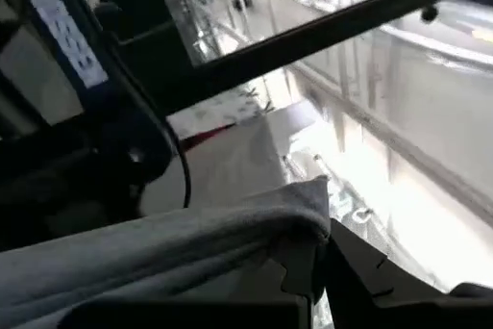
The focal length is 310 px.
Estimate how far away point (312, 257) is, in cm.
7.5
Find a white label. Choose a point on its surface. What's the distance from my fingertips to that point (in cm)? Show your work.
Where the fingertips would meet: at (318, 231), depth ≈ 11.0 cm
White label: at (74, 48), depth ≈ 24.4 cm
Ahead = object depth - fingertip depth = 24.4 - 11.0 = 13.4 cm
Right of the fingertips ≈ -18.1 cm
Down from the fingertips ≈ -12.1 cm
Total distance = √(ahead² + right² + down²) = √(13.4² + (-18.1)² + (-12.1)²) = 25.6 cm
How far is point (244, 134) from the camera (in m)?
2.204
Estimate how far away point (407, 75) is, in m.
2.672
